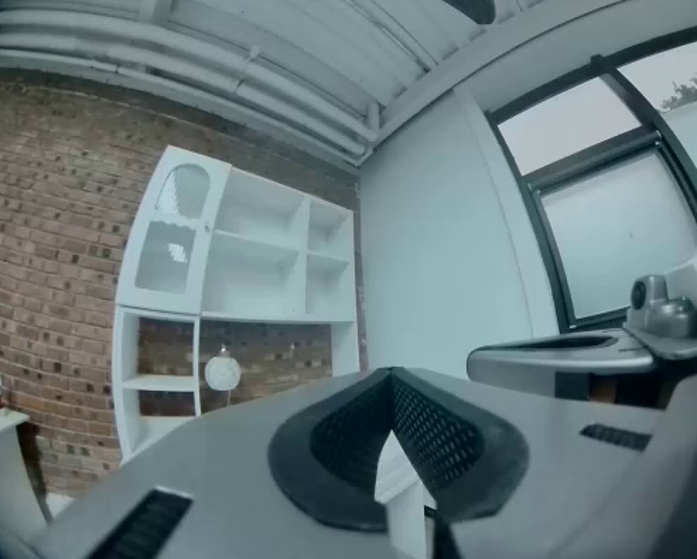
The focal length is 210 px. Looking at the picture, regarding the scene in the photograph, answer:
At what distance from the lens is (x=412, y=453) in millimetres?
82

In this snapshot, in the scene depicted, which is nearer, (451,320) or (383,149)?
(451,320)

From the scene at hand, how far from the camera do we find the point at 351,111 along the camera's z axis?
147.2 centimetres

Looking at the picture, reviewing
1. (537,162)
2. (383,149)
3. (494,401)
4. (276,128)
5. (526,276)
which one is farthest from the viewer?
(383,149)

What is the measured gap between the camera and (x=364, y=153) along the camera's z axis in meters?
1.512

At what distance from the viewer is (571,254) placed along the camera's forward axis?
706 mm

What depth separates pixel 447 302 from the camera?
100.4cm

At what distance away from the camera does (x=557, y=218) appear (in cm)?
76.4

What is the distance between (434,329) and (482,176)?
0.844 meters

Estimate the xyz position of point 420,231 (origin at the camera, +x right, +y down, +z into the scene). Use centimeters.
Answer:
(42.4, -28.6, 119.7)

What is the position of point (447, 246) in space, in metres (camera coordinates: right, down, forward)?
(0.516, -0.169, 1.032)

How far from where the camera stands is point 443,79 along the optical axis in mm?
985

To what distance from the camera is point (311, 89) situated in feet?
4.150

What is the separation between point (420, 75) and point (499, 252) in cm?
145.0

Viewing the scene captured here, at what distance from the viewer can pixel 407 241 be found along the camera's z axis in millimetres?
1274

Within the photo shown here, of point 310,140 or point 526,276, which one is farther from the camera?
point 310,140

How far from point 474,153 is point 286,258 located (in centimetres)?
116.4

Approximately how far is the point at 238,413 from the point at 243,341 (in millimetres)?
1152

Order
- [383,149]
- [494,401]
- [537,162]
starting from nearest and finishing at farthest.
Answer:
[494,401] → [537,162] → [383,149]

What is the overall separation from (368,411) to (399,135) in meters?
1.866

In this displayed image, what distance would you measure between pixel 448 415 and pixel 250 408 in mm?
70

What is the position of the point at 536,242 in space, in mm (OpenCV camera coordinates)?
(758, -141, 660)

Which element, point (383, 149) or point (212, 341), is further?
point (383, 149)
